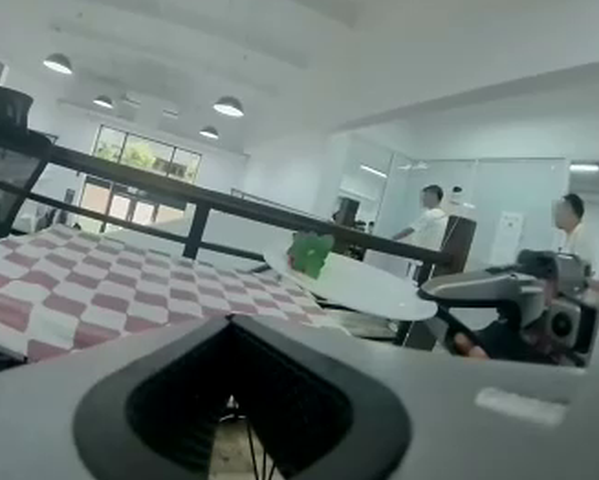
is pixel x=306, y=121 further away than 10 metres from cam
True or false? false
Would you say pixel x=259, y=98 sits under 3.7 metres away from the camera? True or false? false
Tell me how far it is between pixel x=270, y=120 and pixel x=442, y=141. Answer in meters. Number only. 3.56
Camera-to-pixel x=442, y=141 range? Answer in meters. Number only. 4.05
Checking: how far is pixel x=259, y=98 from pixel x=387, y=109? Answer in meters. Number only. 3.66
